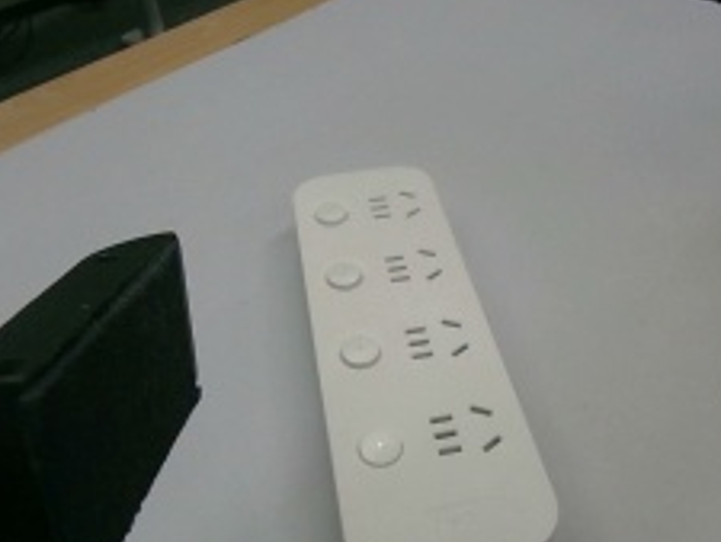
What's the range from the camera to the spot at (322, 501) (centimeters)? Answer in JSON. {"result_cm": 25.0}
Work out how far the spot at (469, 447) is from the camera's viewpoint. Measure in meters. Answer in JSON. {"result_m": 0.226}
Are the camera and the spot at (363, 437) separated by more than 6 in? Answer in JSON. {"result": true}
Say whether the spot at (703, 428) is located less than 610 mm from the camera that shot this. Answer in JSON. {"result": true}
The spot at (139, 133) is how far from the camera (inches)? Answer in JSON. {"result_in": 17.4}
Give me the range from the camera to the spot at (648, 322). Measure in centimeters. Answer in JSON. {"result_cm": 30.0}
